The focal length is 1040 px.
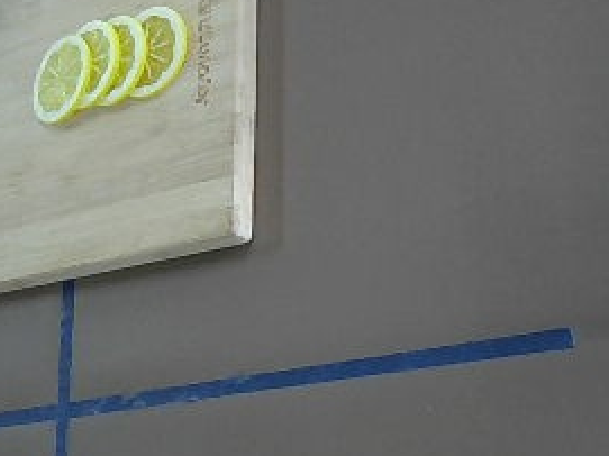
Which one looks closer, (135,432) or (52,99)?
(135,432)

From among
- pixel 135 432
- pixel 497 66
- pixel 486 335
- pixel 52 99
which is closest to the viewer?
pixel 486 335

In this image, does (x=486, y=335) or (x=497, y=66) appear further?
(x=497, y=66)

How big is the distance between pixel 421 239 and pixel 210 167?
5.54 inches

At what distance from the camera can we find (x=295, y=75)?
0.614m

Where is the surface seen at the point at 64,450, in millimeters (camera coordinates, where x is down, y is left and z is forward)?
(134, 144, 631)

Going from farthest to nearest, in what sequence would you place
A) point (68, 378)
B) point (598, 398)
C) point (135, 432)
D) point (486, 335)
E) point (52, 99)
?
point (52, 99) → point (68, 378) → point (135, 432) → point (486, 335) → point (598, 398)

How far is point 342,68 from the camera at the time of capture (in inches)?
23.51

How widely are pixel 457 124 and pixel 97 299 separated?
0.828 ft

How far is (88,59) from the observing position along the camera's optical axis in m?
0.672

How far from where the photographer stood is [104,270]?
2.099 feet

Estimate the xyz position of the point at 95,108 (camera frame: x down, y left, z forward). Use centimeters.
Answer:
(-7.4, 13.1, 67.3)

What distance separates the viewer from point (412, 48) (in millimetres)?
575

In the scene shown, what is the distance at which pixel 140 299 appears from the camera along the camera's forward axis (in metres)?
0.631

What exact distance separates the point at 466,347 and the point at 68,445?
0.264 m

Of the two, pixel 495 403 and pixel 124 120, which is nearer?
pixel 495 403

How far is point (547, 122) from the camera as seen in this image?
517 mm

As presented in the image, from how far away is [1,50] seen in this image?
743 mm

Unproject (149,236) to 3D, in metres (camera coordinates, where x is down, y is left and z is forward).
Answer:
(0.006, 0.090, 0.620)

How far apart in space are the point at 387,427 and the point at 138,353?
176 mm

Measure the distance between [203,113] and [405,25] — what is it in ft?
0.428

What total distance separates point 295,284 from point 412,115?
11.1 cm

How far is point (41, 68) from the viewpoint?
70.8cm
